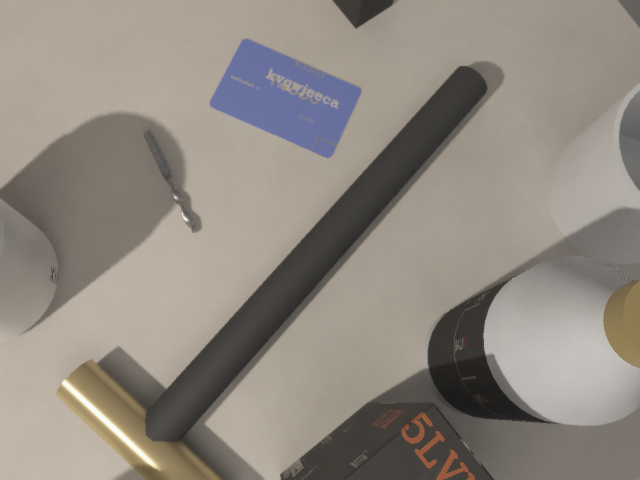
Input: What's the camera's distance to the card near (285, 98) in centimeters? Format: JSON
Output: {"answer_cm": 43.9}
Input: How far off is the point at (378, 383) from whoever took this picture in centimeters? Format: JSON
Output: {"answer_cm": 40.2}
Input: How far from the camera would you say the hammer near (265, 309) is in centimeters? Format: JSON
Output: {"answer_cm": 38.2}
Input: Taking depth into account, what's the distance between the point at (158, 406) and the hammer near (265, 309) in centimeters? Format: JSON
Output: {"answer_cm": 7.8}
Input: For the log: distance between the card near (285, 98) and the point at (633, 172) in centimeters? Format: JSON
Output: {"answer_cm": 23.2}
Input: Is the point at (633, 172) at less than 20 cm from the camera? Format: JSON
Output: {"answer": false}
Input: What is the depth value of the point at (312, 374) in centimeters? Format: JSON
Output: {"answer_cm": 40.0}
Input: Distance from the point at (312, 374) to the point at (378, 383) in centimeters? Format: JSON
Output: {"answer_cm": 4.0}
